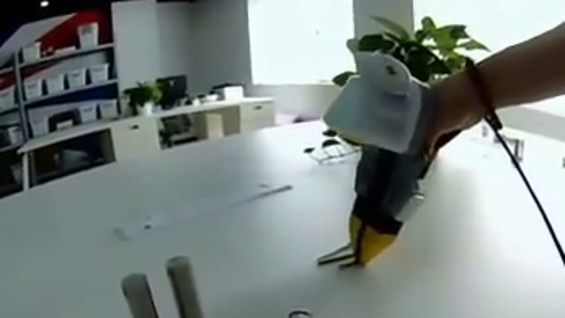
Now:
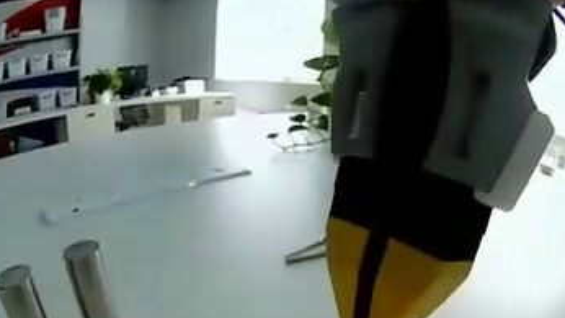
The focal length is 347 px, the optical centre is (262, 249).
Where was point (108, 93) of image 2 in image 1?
[149, 105]
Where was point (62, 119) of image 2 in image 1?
[106, 133]
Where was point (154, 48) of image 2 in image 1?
[189, 57]
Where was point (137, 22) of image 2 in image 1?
[170, 32]
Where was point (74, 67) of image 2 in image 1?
[112, 80]
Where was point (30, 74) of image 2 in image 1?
[69, 89]
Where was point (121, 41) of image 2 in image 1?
[156, 52]
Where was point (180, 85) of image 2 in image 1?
[219, 92]
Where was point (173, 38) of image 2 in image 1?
[208, 46]
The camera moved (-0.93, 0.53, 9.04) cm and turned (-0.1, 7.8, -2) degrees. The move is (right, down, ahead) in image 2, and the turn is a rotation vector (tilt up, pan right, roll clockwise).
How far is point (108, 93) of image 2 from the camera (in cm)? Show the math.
In image 1: (149, 105)
Lens distortion: too large to triangulate
Depth by eye ≈ 284.1 cm
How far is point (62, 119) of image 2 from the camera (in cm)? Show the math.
In image 1: (106, 133)
Lens distortion: too large to triangulate
Depth by eye ≈ 243.1 cm
